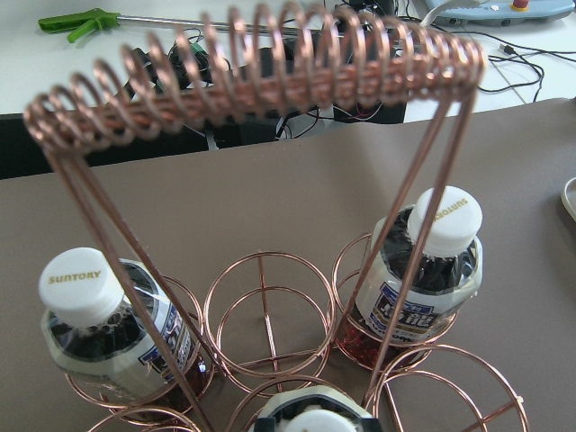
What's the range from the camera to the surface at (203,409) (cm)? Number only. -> 34.1
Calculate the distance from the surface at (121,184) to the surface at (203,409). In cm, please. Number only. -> 27.0
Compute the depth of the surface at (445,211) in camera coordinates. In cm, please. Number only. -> 19.3
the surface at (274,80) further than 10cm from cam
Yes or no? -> no
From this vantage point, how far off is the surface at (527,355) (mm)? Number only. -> 368
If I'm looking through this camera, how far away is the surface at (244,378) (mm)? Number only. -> 355
